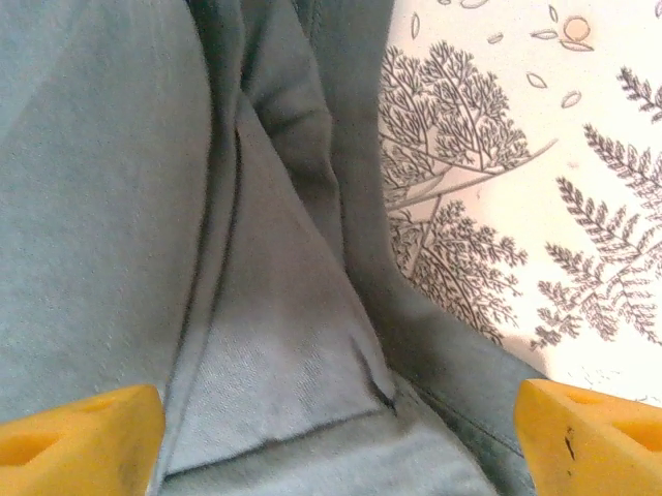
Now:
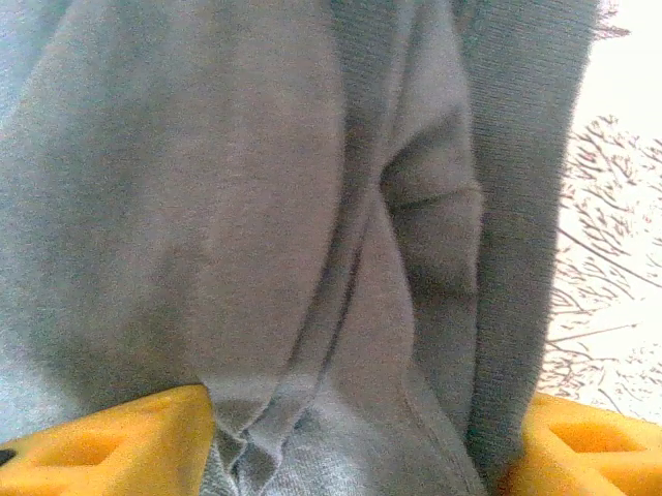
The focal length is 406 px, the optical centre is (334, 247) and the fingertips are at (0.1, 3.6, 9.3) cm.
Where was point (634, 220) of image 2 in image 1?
[422, 117]
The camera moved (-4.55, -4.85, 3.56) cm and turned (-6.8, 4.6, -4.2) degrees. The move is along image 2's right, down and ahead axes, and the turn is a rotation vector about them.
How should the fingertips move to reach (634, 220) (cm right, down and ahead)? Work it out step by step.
Match in image 1: (422, 117)
Lens distortion: small
Corrected for the turn = (422, 117) rotated by (6.8, -4.6, 4.2) degrees = (403, 70)
Disparity in x = 403 − 634 = -231 px
Pixels from centre = 403 − 334 = 69 px
Depth = (focal length × move right − pixels from centre × move ahead) ÷ disparity = (406 × (-4.55) − 69 × 3.56) ÷ (-231) = (-1847.3 − 245.64) ÷ (-231) = -2092.94 ÷ (-231) = 9.1 cm
Right of the camera = (x − centre x) × depth ÷ focal length = (634 − 334) × 9.1 ÷ 406 = 6.7 cm
Down from the camera = (y − centre y) × depth ÷ focal length = (220 − 247) × 9.1 ÷ 406 = -0.6 cm
From the fingertips = (right, down, depth) − fingertips = (6.7, -0.6, 9.1) − (0.1, 3.6, 9.3) = (6.6, -4.2, -0.2) cm
Would the fingertips close on that exact spot? no
